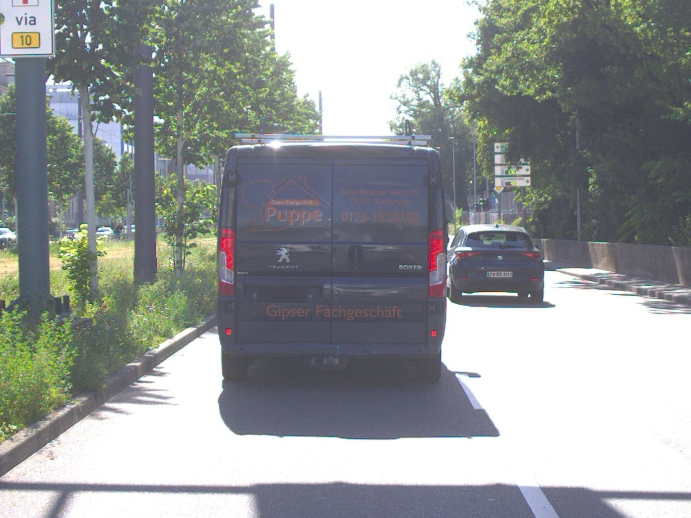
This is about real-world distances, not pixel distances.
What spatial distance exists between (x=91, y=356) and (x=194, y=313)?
811cm

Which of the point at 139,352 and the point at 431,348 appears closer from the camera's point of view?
the point at 431,348

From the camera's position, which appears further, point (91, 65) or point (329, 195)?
point (91, 65)

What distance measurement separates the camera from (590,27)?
49461 mm

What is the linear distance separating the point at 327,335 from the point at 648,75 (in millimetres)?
37053

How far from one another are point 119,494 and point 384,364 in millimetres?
5710

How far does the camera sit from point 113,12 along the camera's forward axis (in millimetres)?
22173

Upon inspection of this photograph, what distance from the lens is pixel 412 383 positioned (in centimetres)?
1556

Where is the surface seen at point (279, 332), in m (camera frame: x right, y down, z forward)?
(-0.55, 0.62, 14.46)

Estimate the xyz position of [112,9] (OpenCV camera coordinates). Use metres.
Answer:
(-3.01, -3.21, 22.15)

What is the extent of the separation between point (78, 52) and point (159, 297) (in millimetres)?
3441

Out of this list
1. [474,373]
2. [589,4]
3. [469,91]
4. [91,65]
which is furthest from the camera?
[469,91]

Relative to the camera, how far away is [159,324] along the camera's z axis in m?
19.5

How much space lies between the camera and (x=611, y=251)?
2036 inches

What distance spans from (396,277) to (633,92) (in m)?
36.7

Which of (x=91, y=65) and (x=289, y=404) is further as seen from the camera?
(x=91, y=65)

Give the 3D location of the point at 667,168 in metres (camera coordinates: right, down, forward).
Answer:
(8.32, -2.32, 44.35)

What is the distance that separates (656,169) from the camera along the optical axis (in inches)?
1875

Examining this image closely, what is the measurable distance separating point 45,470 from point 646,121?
49084mm

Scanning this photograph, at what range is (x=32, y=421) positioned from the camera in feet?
36.9

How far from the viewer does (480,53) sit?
225 feet

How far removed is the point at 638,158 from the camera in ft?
157

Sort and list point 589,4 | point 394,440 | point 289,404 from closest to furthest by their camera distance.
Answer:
point 394,440, point 289,404, point 589,4
